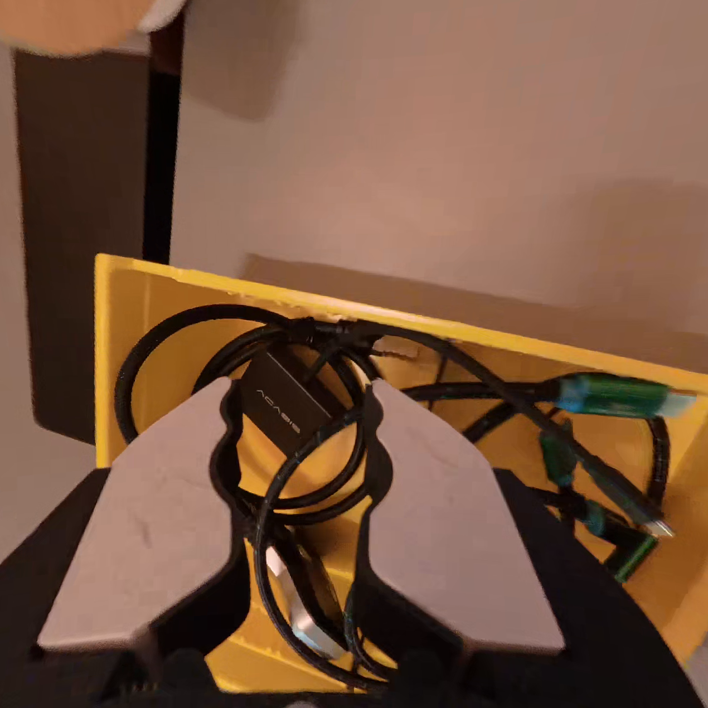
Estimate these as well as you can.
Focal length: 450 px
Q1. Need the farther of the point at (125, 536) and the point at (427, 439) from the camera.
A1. Probably the point at (427, 439).

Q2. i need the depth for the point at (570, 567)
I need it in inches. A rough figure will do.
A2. That's 3 in.

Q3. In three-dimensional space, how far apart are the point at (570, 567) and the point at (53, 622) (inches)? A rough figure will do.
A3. I get 3 in.

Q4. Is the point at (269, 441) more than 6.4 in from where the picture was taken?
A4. Yep.

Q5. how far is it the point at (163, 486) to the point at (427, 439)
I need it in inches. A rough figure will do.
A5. About 2 in apart.

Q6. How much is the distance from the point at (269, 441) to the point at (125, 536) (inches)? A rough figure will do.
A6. approx 9 in

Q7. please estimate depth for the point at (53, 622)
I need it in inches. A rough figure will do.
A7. Close to 2 in.

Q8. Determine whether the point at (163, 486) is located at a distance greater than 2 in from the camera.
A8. Yep.

